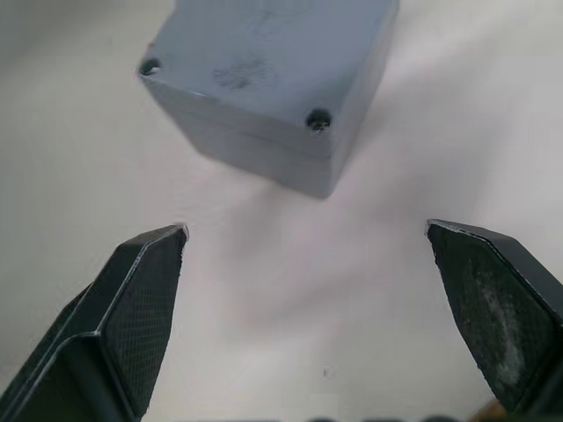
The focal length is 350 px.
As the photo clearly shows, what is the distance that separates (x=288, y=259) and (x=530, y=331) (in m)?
0.100

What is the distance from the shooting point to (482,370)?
76 millimetres

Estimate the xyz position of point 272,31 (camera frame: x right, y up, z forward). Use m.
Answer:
(-0.004, 0.058, 0.111)

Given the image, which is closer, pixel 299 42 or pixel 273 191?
pixel 299 42

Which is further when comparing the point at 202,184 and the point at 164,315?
the point at 202,184

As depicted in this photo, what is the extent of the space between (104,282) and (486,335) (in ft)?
0.263

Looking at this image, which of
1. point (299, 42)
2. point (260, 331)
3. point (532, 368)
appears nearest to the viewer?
point (532, 368)

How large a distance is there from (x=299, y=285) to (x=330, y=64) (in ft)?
0.292

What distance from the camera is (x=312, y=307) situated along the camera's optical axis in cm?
14.5

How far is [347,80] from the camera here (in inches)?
4.05

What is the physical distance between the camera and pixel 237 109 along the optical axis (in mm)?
106

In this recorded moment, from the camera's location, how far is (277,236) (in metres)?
0.156

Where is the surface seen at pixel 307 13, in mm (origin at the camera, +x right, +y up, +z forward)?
(8, 64, 112)

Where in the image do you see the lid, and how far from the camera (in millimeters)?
(263, 53), 109 millimeters

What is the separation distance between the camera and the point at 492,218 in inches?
5.66

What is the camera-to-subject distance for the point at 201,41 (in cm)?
11.3

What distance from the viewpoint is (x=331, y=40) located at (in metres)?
0.108
